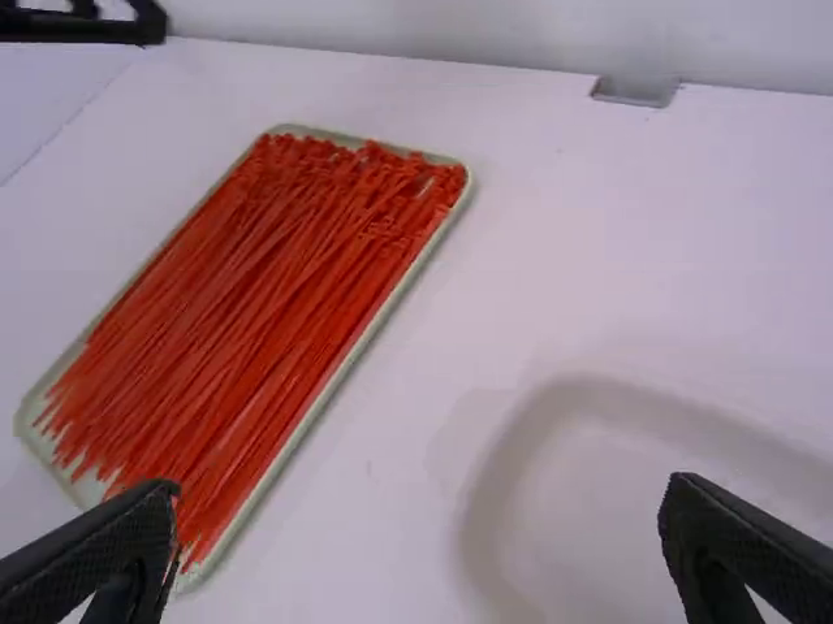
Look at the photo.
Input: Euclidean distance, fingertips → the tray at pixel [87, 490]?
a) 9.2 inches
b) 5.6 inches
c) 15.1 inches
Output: c)
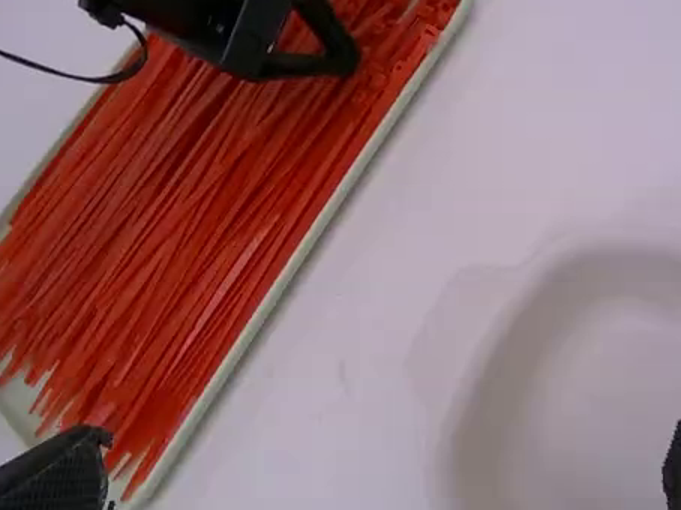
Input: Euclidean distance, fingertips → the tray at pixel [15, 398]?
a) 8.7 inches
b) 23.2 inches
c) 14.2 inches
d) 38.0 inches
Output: c)
